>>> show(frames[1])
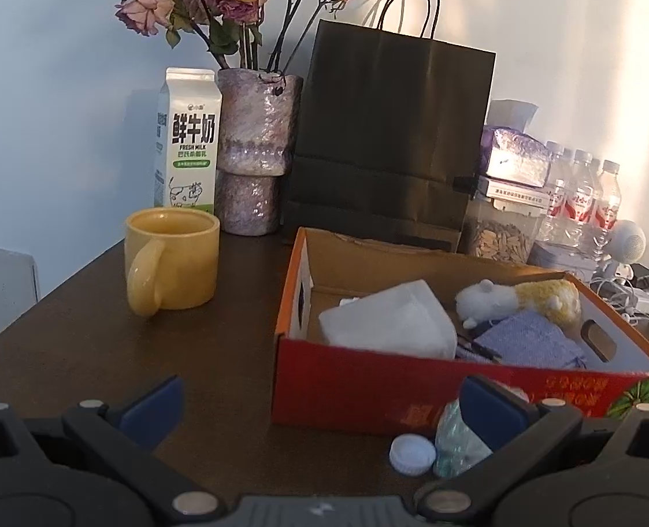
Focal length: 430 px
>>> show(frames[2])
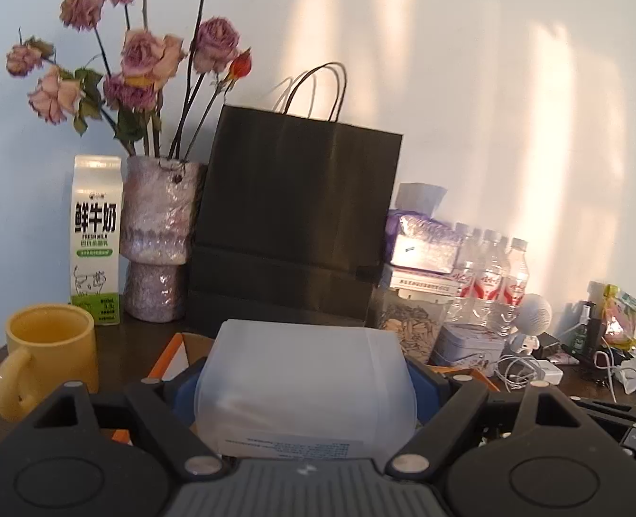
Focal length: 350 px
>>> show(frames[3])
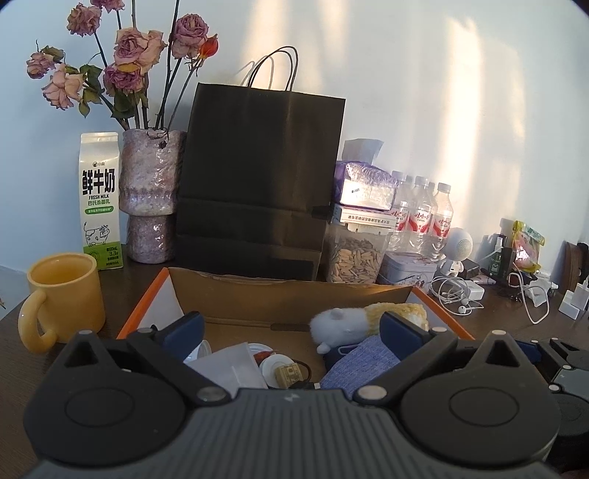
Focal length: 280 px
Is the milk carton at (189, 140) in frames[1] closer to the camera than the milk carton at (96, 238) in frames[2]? No
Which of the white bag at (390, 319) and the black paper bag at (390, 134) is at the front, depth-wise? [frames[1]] The white bag
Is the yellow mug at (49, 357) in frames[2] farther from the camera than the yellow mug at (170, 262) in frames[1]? No
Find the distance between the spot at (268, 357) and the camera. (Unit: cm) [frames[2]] About 12.5 cm
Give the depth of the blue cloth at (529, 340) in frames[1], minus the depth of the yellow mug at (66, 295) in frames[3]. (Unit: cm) 14.3 cm
